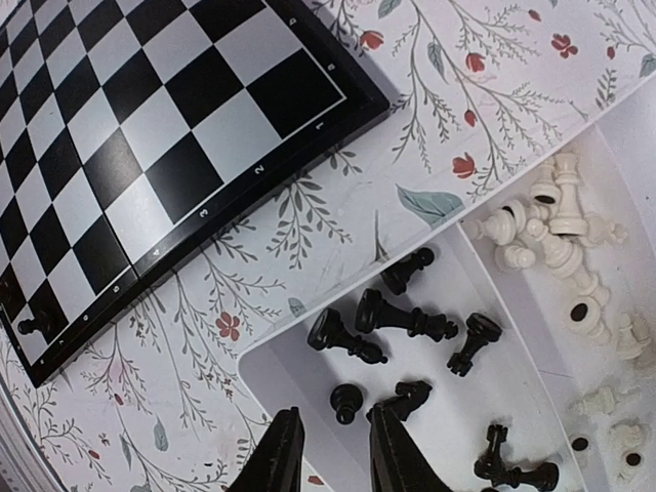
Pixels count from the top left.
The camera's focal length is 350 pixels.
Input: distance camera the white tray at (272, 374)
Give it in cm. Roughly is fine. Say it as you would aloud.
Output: fifteen centimetres
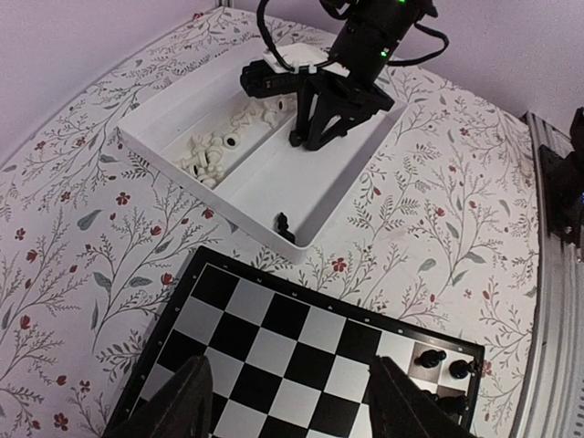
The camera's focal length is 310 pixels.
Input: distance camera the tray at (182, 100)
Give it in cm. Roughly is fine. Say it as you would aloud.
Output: thirty-nine centimetres
